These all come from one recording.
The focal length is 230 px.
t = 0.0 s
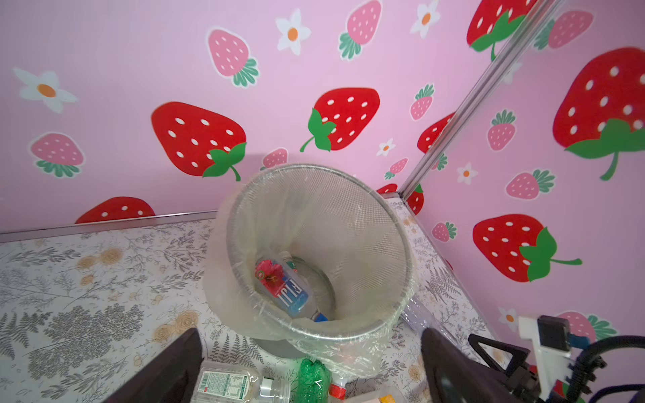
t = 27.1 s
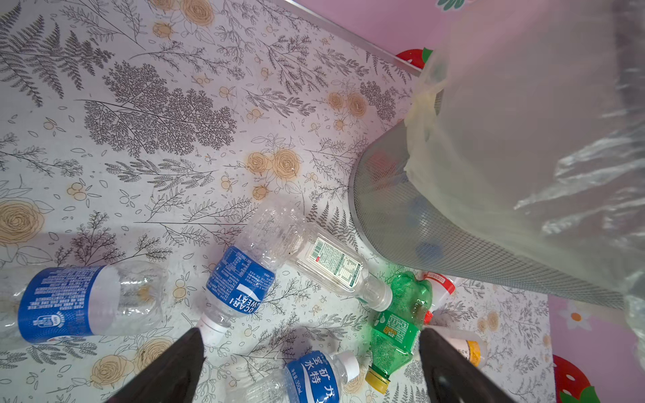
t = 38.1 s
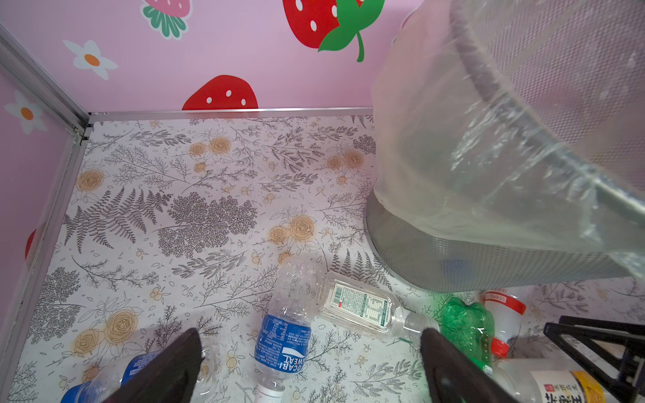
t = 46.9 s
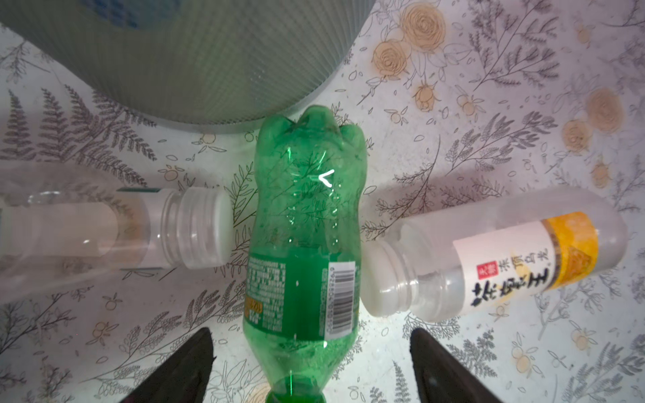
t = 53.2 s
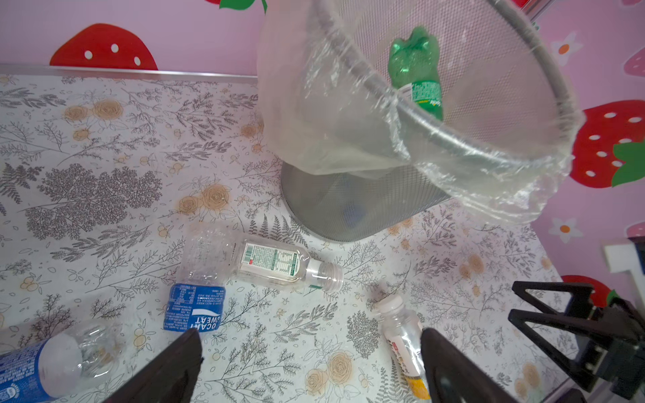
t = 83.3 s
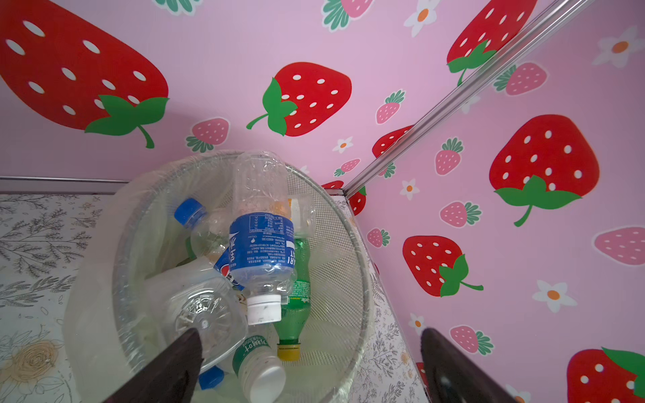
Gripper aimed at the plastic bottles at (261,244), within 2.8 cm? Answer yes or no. no
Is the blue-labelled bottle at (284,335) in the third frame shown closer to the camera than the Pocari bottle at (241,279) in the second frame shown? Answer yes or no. no
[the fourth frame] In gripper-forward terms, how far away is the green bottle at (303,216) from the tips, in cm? roughly 3.0 cm
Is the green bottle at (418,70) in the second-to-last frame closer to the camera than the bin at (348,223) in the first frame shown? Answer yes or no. yes
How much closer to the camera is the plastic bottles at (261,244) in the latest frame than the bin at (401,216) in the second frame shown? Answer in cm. 6.1 cm
